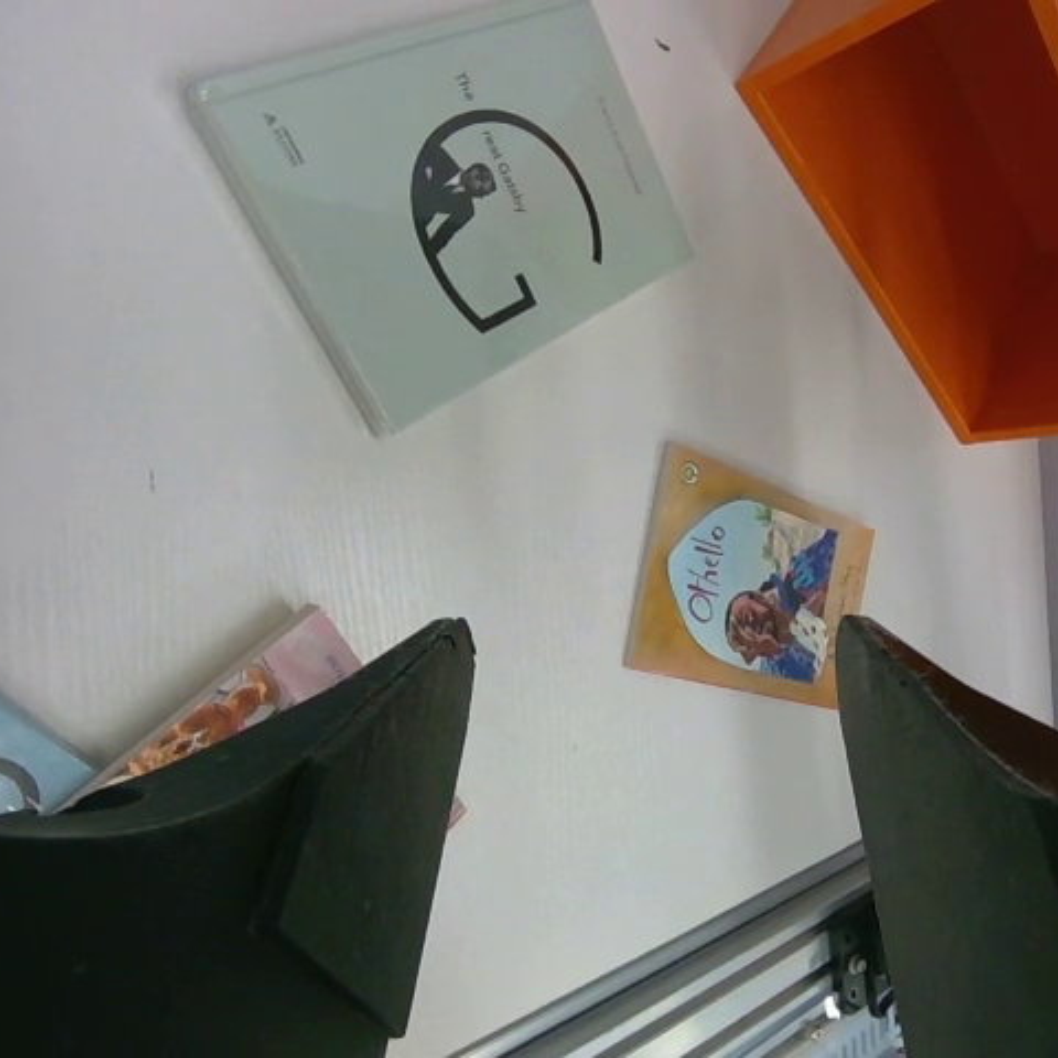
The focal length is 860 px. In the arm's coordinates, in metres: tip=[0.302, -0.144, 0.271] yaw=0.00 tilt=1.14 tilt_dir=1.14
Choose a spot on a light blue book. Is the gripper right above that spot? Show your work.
Light blue book: at (450, 188)
Going straight down, the gripper lands at: (231, 626)
Gap right in the image ~ 0.078 m
Gap up in the image ~ 0.197 m
Image right, in the arm's axes = (cos(yaw), sin(yaw)) = (cos(0.00), sin(0.00)) = (1.000, 0.000)
Image up, in the arm's axes = (-sin(yaw), cos(yaw)) = (0.000, 1.000)
Move = gap right * image right + gap up * image up = 0.078 * (1.000, 0.000) + 0.197 * (0.000, 1.000) = (0.078, 0.197) m
New position = tip + move = (0.302, -0.144) + (0.078, 0.197) = (0.380, 0.053) m
Length of the move = sqrt(0.078**2 + 0.197**2) = 0.212 m
Lined up (within 0.02 m)? 0.212 >= 0.02, so no
